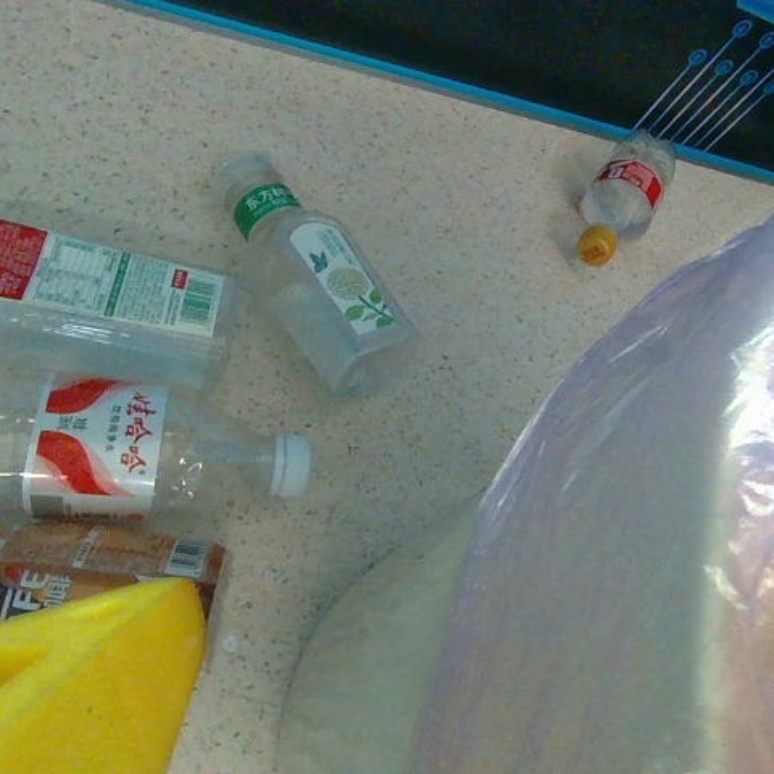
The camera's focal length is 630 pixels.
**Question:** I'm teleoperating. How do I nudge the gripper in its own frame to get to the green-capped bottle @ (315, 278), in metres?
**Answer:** 0.087 metres left / 0.031 metres down / 0.265 metres forward

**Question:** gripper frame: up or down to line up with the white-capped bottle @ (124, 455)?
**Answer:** down

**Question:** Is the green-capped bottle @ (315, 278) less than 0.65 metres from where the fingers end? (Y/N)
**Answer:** Y

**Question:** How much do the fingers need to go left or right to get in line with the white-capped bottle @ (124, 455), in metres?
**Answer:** 0.149 metres left

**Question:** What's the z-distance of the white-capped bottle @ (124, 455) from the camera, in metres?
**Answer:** 0.267 metres

